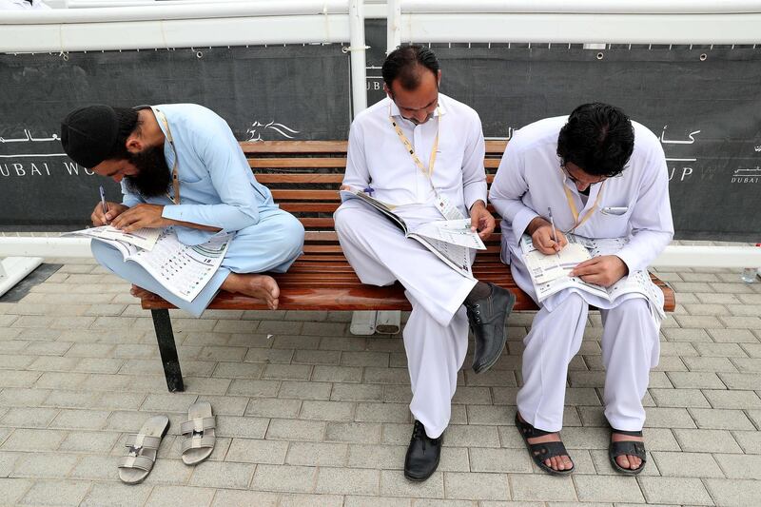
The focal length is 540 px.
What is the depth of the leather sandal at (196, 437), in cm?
263.7
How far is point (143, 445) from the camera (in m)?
2.54
